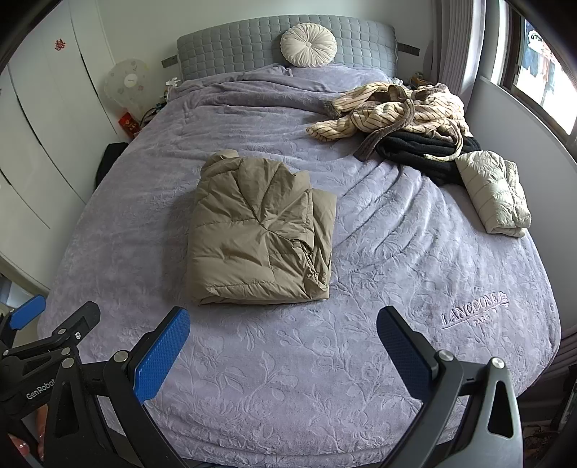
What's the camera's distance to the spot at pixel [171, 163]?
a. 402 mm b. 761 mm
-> b
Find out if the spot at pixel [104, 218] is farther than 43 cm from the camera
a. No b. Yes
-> b
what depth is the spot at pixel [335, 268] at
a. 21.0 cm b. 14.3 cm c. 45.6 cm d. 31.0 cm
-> c
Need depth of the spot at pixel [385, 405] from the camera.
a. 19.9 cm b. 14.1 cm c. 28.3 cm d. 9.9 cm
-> c
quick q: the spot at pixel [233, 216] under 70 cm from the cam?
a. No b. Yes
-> b
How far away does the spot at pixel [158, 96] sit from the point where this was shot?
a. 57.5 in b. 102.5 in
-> a
